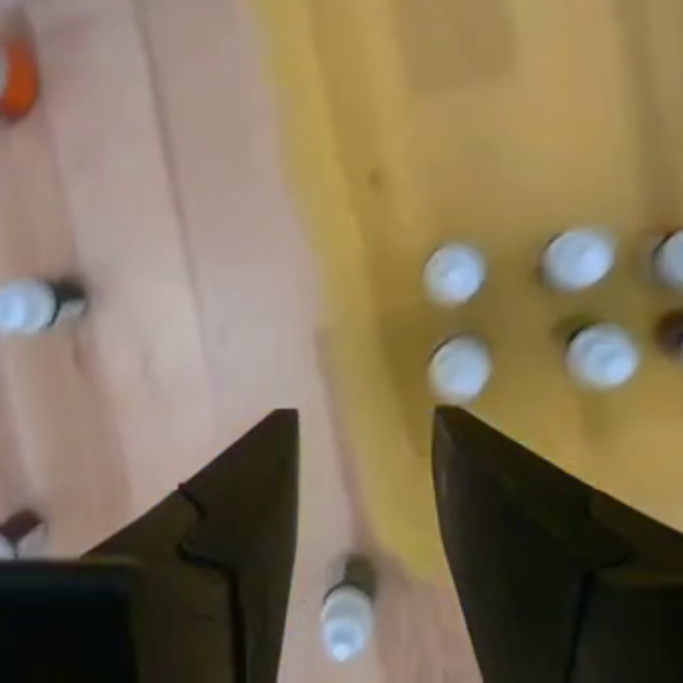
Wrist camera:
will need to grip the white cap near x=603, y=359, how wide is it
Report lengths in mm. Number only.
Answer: 20
